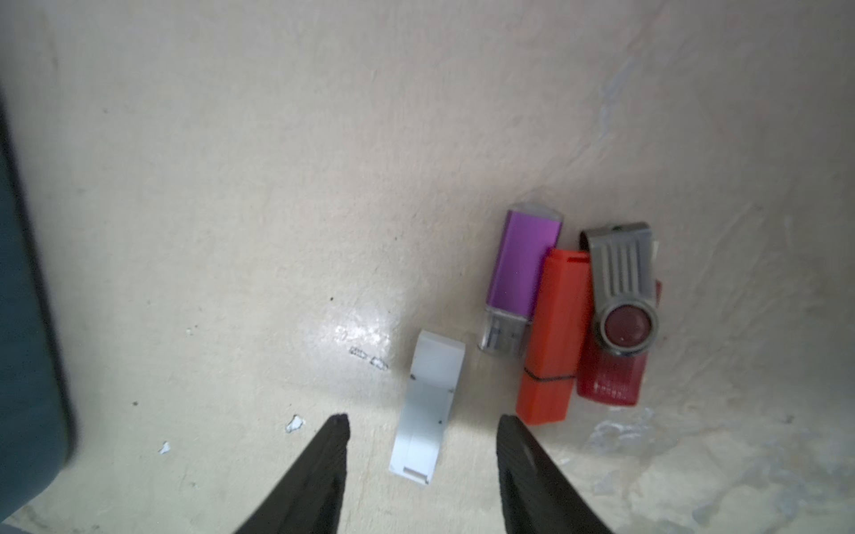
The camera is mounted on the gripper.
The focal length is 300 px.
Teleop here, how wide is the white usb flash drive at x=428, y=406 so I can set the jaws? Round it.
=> 2 centimetres
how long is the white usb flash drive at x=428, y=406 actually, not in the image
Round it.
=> 6 centimetres
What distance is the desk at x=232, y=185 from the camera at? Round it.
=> 12 centimetres
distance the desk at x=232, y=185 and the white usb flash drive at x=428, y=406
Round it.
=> 11 centimetres
